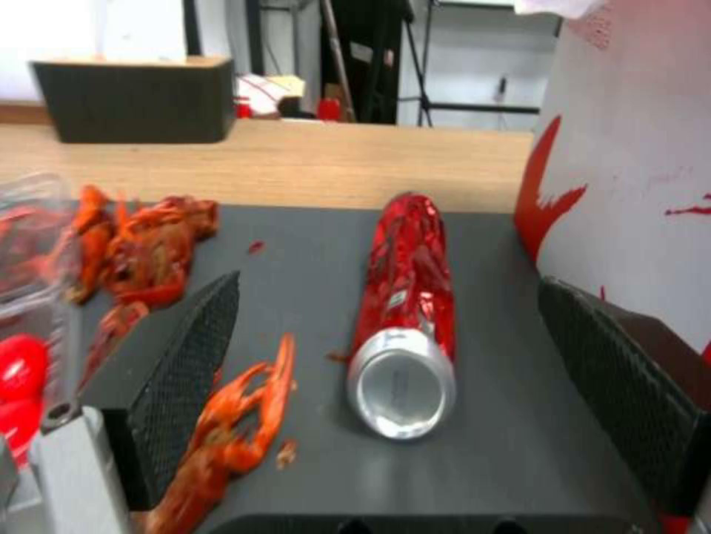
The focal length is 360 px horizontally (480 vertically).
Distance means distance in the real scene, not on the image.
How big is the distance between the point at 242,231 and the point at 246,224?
1.0 centimetres

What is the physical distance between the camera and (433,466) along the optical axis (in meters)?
0.193

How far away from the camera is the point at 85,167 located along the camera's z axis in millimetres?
433

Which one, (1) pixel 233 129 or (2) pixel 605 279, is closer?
(2) pixel 605 279

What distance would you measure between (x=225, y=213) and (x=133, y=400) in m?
0.311

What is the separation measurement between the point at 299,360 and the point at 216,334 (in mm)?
137

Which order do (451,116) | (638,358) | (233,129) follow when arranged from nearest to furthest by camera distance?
(638,358), (233,129), (451,116)

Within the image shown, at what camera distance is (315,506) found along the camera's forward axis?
177 millimetres

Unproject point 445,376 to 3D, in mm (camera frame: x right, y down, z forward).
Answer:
(44, 40, 180)

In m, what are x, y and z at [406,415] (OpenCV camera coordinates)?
(0.027, 0.060, 0.197)

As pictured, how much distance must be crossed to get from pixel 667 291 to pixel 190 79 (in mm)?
523

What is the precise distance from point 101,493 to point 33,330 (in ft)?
0.694

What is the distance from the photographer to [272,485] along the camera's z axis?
0.184 meters

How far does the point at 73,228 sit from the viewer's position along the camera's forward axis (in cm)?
26.2

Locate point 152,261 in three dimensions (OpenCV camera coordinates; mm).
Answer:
(-153, -4, 267)

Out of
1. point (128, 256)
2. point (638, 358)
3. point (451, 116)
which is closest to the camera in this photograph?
point (638, 358)

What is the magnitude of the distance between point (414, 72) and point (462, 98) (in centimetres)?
40.4

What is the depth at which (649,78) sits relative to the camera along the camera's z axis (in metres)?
0.178

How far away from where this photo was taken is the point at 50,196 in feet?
0.910

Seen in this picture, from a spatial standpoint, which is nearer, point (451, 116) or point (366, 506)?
point (366, 506)

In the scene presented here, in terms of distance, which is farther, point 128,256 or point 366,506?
point 128,256

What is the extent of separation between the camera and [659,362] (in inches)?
3.03

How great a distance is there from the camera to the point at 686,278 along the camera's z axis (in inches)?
6.30
